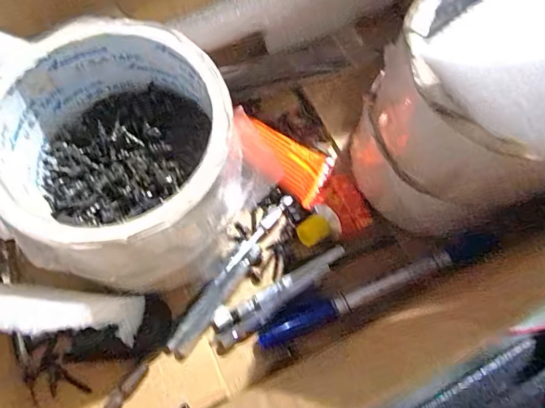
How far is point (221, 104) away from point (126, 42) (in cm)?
4.9

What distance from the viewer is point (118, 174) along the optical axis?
0.183 metres

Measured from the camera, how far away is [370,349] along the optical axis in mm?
190

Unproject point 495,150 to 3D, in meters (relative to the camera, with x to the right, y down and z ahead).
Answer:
(0.073, -0.017, 0.144)

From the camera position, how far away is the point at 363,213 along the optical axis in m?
0.234

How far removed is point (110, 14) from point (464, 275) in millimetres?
175

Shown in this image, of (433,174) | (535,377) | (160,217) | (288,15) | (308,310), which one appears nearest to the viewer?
(160,217)

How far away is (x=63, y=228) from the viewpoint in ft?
0.460

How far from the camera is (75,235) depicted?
14.0cm

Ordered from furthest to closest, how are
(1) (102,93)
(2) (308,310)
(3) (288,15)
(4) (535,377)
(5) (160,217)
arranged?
(4) (535,377)
(3) (288,15)
(2) (308,310)
(1) (102,93)
(5) (160,217)

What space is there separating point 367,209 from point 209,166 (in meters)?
0.113

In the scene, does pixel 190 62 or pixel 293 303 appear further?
pixel 293 303

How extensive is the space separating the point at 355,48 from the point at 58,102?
17.0 centimetres

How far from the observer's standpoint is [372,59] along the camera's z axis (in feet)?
0.862

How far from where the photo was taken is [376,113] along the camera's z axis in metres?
0.199

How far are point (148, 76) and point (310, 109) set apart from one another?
0.105m

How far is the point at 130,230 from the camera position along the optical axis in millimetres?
142

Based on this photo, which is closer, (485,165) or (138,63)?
(485,165)

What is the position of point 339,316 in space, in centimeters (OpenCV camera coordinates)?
(3.2, 5.5, 21.3)

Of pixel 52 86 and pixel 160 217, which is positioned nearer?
pixel 160 217

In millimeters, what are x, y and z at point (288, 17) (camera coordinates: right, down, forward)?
(9, -105, 246)

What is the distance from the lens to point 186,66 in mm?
169
